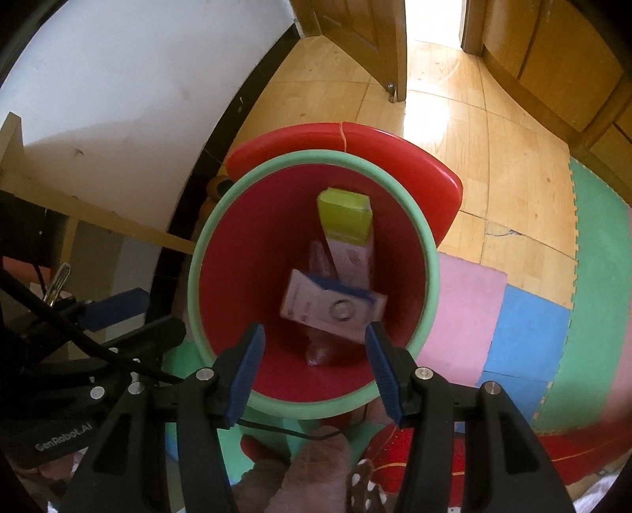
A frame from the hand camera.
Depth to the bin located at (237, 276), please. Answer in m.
0.307 metres
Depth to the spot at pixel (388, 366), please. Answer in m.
0.083 metres
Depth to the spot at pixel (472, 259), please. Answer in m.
0.601 metres
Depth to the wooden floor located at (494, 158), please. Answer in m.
0.614 metres
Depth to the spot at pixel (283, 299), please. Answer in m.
0.400 metres
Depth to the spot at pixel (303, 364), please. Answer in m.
0.320 metres
